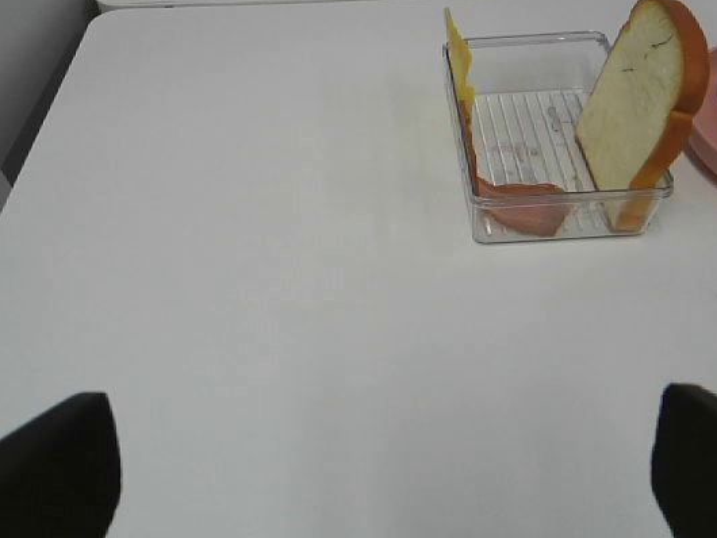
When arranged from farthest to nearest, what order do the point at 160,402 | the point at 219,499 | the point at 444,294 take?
the point at 444,294 → the point at 160,402 → the point at 219,499

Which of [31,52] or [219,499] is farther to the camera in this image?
[31,52]

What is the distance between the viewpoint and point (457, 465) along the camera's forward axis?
0.370 meters

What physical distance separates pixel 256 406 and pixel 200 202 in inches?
7.22

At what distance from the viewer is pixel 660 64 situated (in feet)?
1.348

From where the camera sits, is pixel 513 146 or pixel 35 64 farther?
pixel 35 64

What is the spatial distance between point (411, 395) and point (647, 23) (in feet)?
0.932

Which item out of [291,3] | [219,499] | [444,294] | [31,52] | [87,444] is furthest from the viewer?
[291,3]

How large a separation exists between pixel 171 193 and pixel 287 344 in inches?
6.76

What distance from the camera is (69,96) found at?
60.5 centimetres

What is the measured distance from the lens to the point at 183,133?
0.567 metres

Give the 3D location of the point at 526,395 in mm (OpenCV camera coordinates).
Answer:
(100, 75, 395)

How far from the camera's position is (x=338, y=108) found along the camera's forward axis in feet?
1.897

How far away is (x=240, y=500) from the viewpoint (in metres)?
0.365

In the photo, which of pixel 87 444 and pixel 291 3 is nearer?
pixel 87 444

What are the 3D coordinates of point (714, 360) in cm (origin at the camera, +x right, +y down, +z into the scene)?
(21.7, 5.6, 40.3)

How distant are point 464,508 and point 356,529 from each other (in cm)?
5.8

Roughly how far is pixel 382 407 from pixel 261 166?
0.234 meters

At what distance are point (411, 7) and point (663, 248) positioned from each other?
36.7 cm

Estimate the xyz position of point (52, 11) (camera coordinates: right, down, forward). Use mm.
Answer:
(-300, -253, 671)

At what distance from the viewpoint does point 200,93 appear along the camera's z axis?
60.0 cm

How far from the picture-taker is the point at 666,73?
406 mm

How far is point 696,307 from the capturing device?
42.8 centimetres
